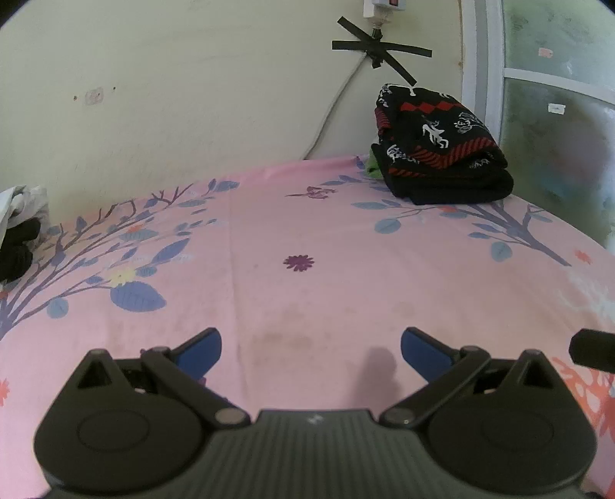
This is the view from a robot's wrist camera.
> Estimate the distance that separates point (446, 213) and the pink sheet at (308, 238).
roughly 179mm
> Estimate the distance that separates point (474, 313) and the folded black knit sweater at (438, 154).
roughly 238mm
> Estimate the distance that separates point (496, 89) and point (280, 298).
roughly 619mm
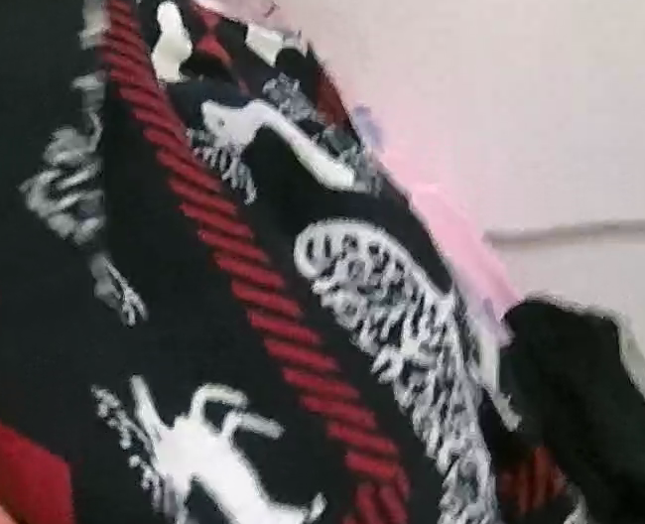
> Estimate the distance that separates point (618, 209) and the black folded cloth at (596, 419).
roughly 294mm
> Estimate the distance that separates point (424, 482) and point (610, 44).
roughly 576mm
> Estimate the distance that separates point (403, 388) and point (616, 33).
roughly 558mm
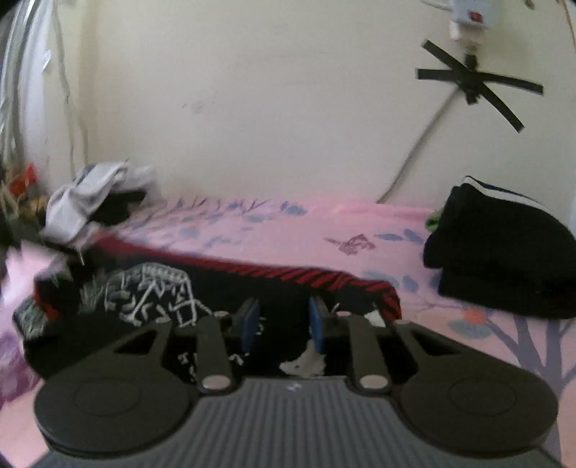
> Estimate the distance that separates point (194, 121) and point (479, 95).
roughly 525mm
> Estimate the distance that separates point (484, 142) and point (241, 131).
roughly 435mm
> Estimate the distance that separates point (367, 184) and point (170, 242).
roughly 326mm
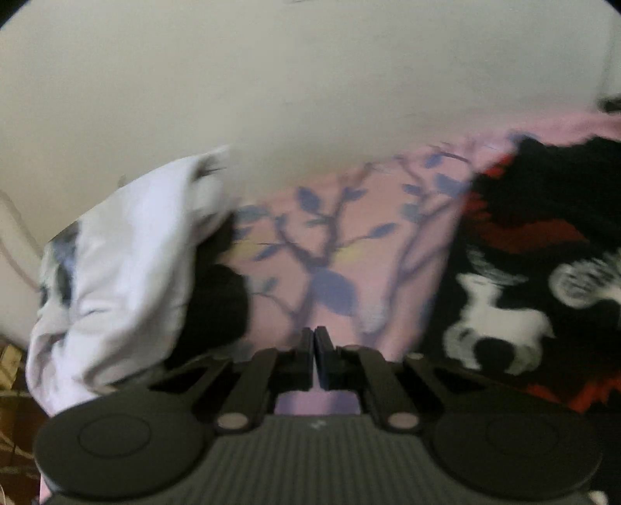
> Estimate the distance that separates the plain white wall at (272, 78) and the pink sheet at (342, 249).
roughly 171mm
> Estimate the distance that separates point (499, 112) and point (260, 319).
roughly 325mm
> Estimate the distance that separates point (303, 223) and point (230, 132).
roughly 120mm
